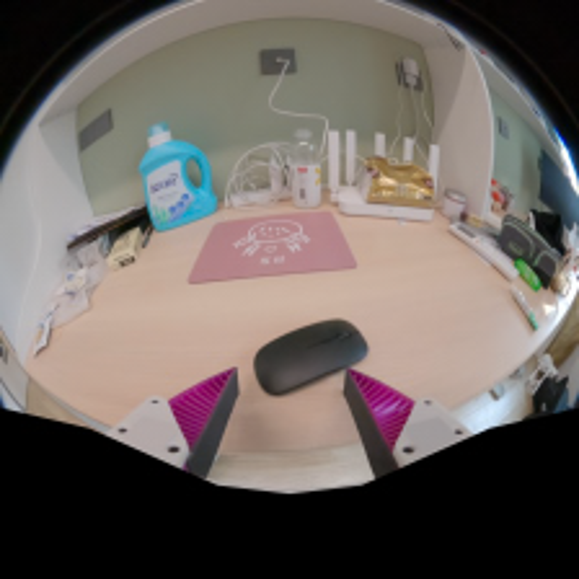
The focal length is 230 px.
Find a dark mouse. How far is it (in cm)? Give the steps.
Position in the image: (306, 355)
Edge pixels: (256, 375), (357, 333)
Apparent size = √((357 - 256)² + (375 - 333)²) = 109 px
Physical size ≈ 10.5 cm
Distance = focal length · physical size / apparent size = 230 · 10.5 / 109 = 22.2 cm
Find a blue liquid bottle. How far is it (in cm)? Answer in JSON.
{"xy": [171, 197], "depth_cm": 44.8}
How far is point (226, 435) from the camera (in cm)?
16.3
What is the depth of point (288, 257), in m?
0.35
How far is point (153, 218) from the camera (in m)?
0.47
